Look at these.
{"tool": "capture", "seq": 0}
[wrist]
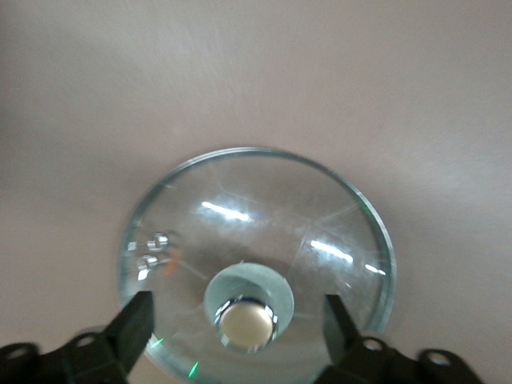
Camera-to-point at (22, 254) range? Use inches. 10.9 inches.
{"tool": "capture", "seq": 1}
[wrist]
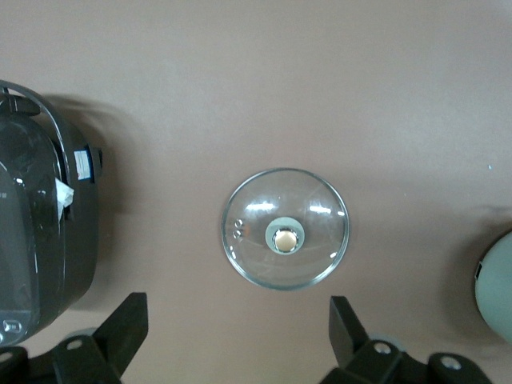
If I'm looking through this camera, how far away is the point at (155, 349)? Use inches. 25.3 inches.
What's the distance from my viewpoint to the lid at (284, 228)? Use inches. 21.6 inches.
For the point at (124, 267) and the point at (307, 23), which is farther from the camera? The point at (124, 267).
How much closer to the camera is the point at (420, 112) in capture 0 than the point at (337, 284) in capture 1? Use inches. 14.6 inches.
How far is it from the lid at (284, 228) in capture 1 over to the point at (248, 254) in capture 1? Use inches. 4.0 inches.
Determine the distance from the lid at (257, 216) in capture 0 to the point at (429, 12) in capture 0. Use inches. 7.9 inches.
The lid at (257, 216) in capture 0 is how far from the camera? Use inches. 10.3 inches.
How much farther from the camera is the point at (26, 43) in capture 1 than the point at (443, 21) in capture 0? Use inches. 12.7 inches.
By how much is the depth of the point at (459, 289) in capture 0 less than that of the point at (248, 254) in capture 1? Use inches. 13.1 inches.
